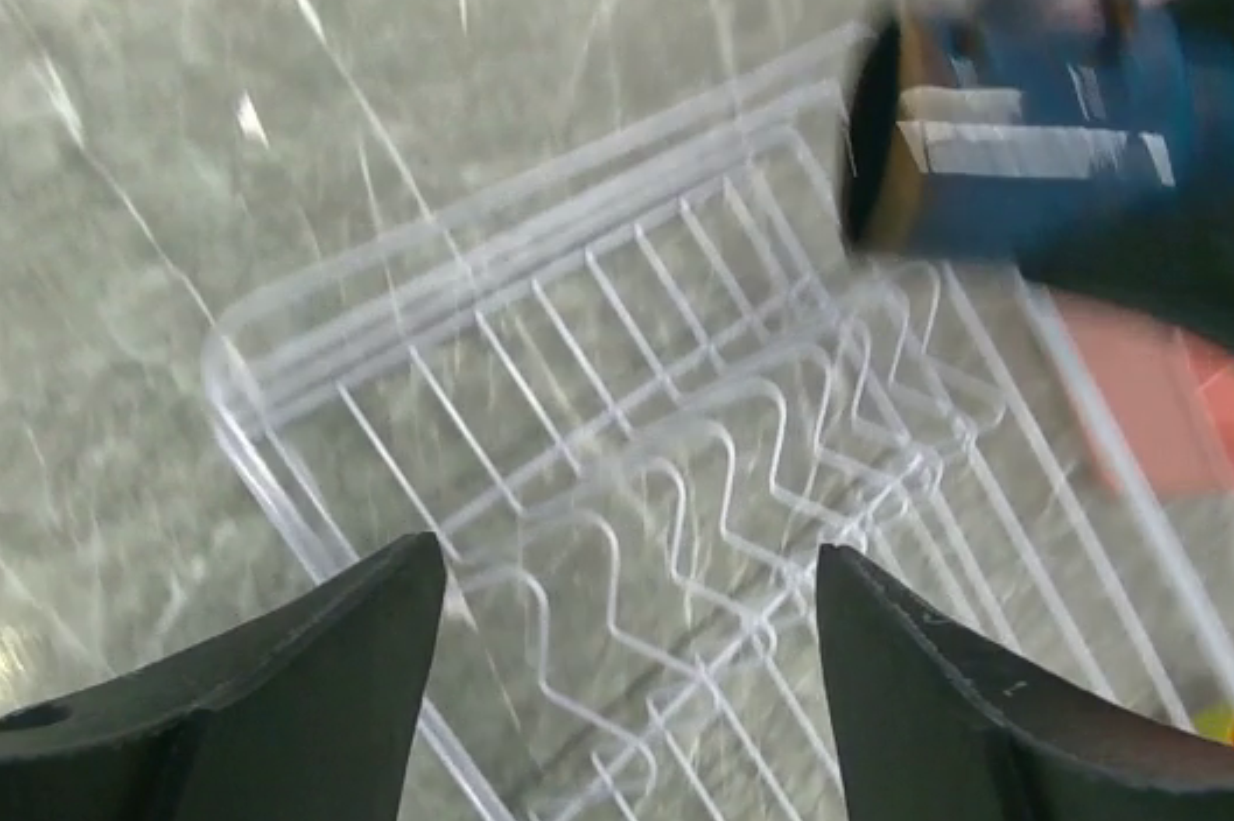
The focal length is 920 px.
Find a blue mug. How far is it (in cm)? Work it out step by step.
Location: (1011, 127)
Edge pixels: (850, 147), (1221, 43)
Span in the image = sqrt((1221 - 850)^2 + (147 - 43)^2) = 385 px
Actual span: about 8.1 cm
Depth = focal length * actual span / span in the image = 920 * 8.1 / 385 = 19.4 cm
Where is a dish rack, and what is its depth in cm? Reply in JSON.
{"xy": [623, 376], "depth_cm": 40.9}
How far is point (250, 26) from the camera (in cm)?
34.7
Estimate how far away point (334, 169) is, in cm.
35.5
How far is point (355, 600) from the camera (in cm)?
11.1
